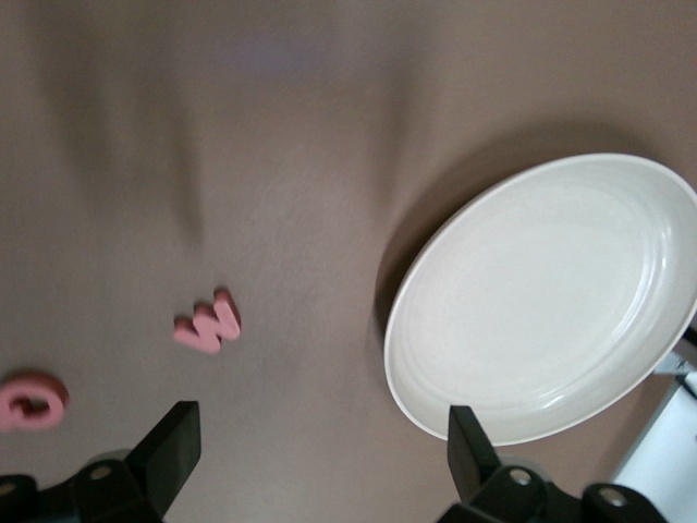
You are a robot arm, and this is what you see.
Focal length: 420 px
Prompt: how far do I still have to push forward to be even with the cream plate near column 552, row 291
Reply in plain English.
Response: To be level with the cream plate near column 552, row 291, the gripper must still advance 0.098 m.

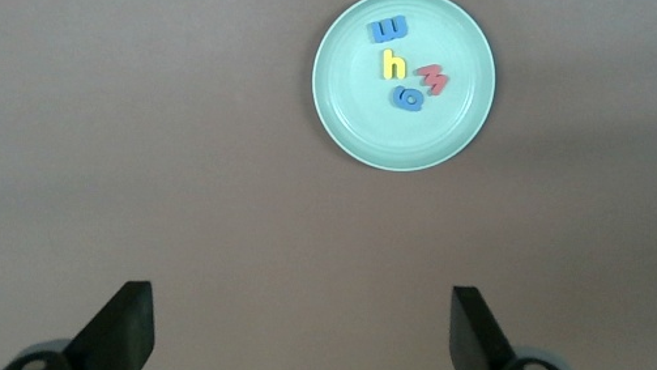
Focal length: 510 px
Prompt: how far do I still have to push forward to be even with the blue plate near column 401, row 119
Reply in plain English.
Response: To be level with the blue plate near column 401, row 119, the gripper must still advance 0.423 m.

